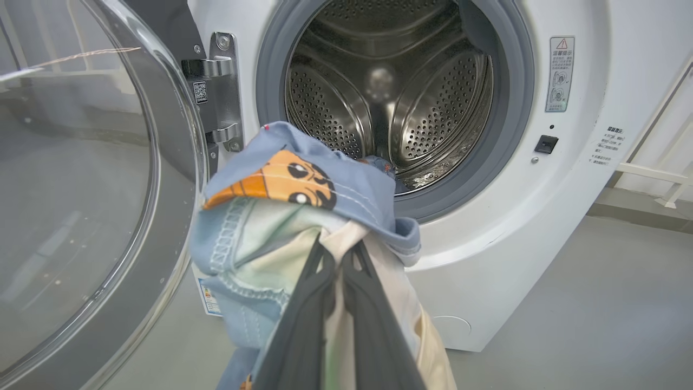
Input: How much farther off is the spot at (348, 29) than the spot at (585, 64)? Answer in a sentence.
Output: In this image, the spot at (348, 29) is behind the spot at (585, 64) by roughly 29.4 cm.
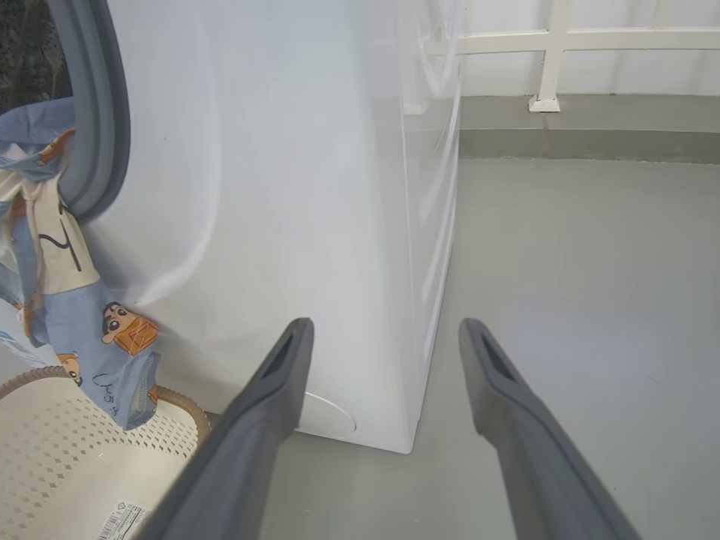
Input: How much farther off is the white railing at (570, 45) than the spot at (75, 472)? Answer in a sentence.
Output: In this image, the white railing at (570, 45) is behind the spot at (75, 472) by roughly 28.9 cm.
